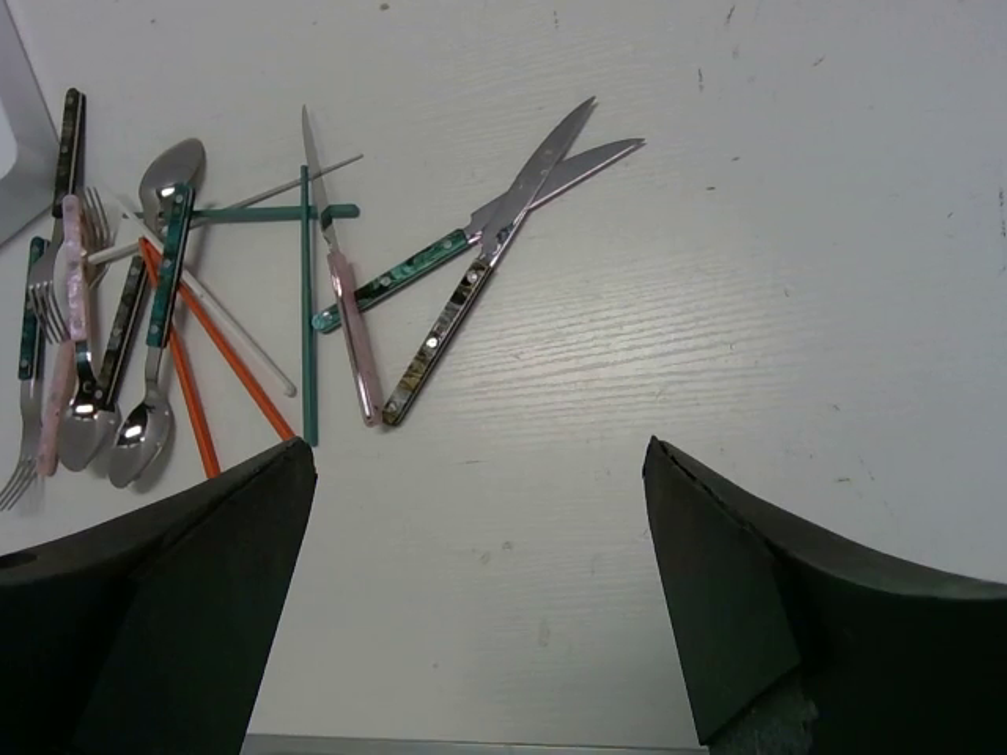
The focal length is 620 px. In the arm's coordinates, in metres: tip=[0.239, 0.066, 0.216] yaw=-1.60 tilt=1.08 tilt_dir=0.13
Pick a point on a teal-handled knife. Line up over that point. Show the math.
Teal-handled knife: pixel (582, 165)
Spot straight below the gripper: (598, 478)
Error right in the image ≈ -0.005 m
Error up in the image ≈ 0.187 m
Image right, in the arm's axes = (cos(yaw), sin(yaw)) = (cos(-1.60), sin(-1.60)) = (-0.029, -1.000)
Image up, in the arm's axes = (-sin(yaw), cos(yaw)) = (1.000, -0.029)
Move = error right * image right + error up * image up = -0.005 * (-0.029, -1.000) + 0.187 * (1.000, -0.029) = (0.187, 0.000) m
Target = tip + move = (0.239, 0.066) + (0.187, 0.000) = (0.426, 0.066) m
Distance to move = sqrt(0.187^2 + 0.000^2) = 0.187 m
Lined up already (within 0.02 m)? 0.187 >= 0.02, so no
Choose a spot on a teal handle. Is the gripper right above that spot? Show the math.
Teal handle: pixel (169, 274)
Spot straight below the gripper: (598, 478)
Error right in the image ≈ -0.288 m
Error up in the image ≈ 0.137 m
Image right, in the arm's axes = (cos(yaw), sin(yaw)) = (cos(-1.60), sin(-1.60)) = (-0.029, -1.000)
Image up, in the arm's axes = (-sin(yaw), cos(yaw)) = (1.000, -0.029)
Move = error right * image right + error up * image up = -0.288 * (-0.029, -1.000) + 0.137 * (1.000, -0.029) = (0.145, 0.284) m
Target = tip + move = (0.239, 0.066) + (0.145, 0.284) = (0.384, 0.350) m
Distance to move = sqrt(0.145^2 + 0.284^2) = 0.319 m
Lined up (within 0.02 m)? 0.319 >= 0.02, so no
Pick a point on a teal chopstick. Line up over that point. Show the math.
Teal chopstick: pixel (309, 357)
Spot straight below the gripper: (598, 478)
Error right in the image ≈ -0.185 m
Error up in the image ≈ 0.077 m
Image right, in the arm's axes = (cos(yaw), sin(yaw)) = (cos(-1.60), sin(-1.60)) = (-0.029, -1.000)
Image up, in the arm's axes = (-sin(yaw), cos(yaw)) = (1.000, -0.029)
Move = error right * image right + error up * image up = -0.185 * (-0.029, -1.000) + 0.077 * (1.000, -0.029) = (0.082, 0.183) m
Target = tip + move = (0.239, 0.066) + (0.082, 0.183) = (0.321, 0.249) m
Distance to move = sqrt(0.082^2 + 0.183^2) = 0.201 m
Lined up already (within 0.02 m)? 0.201 >= 0.02, so no
